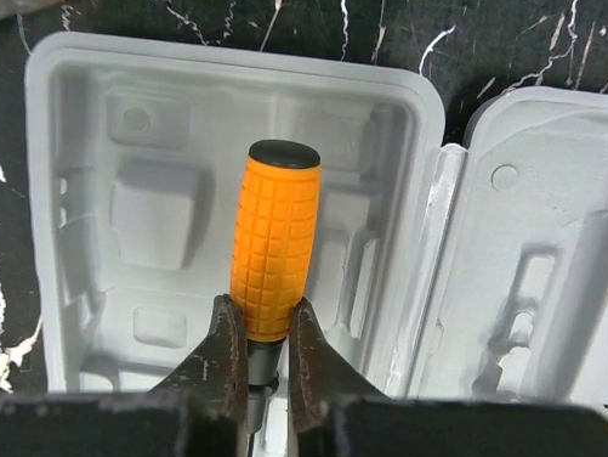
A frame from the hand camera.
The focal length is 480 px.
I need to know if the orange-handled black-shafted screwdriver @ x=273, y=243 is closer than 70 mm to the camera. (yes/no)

No

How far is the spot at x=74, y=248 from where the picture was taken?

Somewhere near 165 mm.

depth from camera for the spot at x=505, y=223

Approximately 166 mm.

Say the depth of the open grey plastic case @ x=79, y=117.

That's 154 mm.

